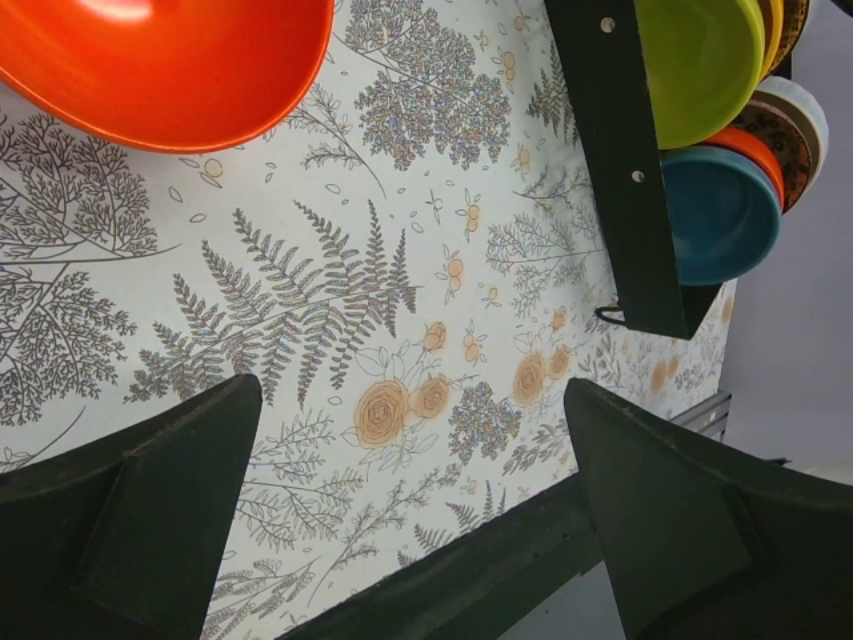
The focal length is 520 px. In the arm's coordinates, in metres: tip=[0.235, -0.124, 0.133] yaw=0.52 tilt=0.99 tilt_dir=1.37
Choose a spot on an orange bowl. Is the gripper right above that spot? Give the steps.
Orange bowl: pixel (176, 76)
Where the gripper would land: (229, 327)
Gap right in the picture: about -0.028 m
Gap up in the picture: about 0.092 m
Picture right, in the arm's axes = (cos(yaw), sin(yaw)) = (cos(0.52), sin(0.52)) = (0.868, 0.497)
Picture up, in the arm's axes = (-sin(yaw), cos(yaw)) = (-0.497, 0.868)
Move = gap right * picture right + gap up * picture up = -0.028 * (0.868, 0.497) + 0.092 * (-0.497, 0.868) = (-0.070, 0.066) m
New position = tip + move = (0.235, -0.124) + (-0.070, 0.066) = (0.165, -0.058) m
Distance to move = sqrt((-0.070)^2 + 0.066^2) = 0.096 m
Lined up (within 0.02 m)? 0.096 >= 0.02, so no
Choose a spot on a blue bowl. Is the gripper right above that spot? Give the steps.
Blue bowl: pixel (724, 200)
Where the gripper would land: (229, 327)
Gap right in the picture: about 0.339 m
Gap up in the picture: about 0.061 m
Picture right, in the arm's axes = (cos(yaw), sin(yaw)) = (cos(0.52), sin(0.52)) = (0.868, 0.497)
Picture up, in the arm's axes = (-sin(yaw), cos(yaw)) = (-0.497, 0.868)
Move = gap right * picture right + gap up * picture up = 0.339 * (0.868, 0.497) + 0.061 * (-0.497, 0.868) = (0.264, 0.221) m
New position = tip + move = (0.235, -0.124) + (0.264, 0.221) = (0.499, 0.097) m
Distance to move = sqrt(0.264^2 + 0.221^2) = 0.344 m
Lined up (within 0.02 m)? 0.344 >= 0.02, so no
